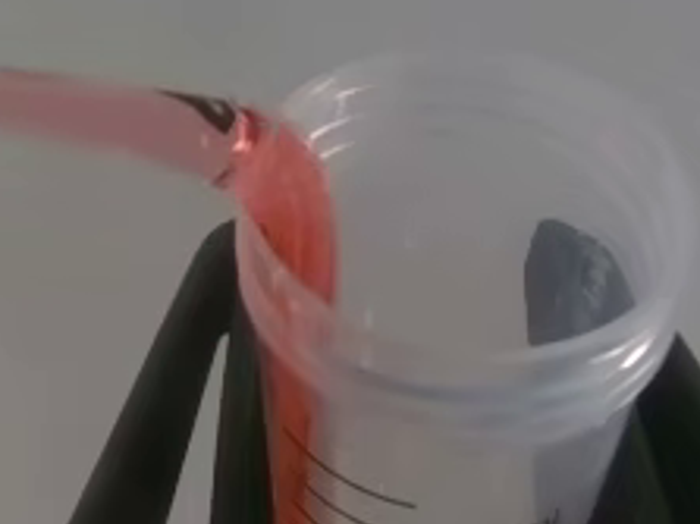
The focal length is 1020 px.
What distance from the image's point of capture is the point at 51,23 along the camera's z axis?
0.831ft

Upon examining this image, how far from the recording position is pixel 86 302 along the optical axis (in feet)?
0.89

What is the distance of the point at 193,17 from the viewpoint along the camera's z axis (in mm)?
256

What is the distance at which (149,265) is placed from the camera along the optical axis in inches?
10.60

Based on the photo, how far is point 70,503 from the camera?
28.6cm

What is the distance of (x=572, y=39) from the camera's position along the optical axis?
0.26m

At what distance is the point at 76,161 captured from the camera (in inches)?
10.22

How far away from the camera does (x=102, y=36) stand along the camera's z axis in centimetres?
25.5

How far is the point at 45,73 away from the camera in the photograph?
0.26 meters
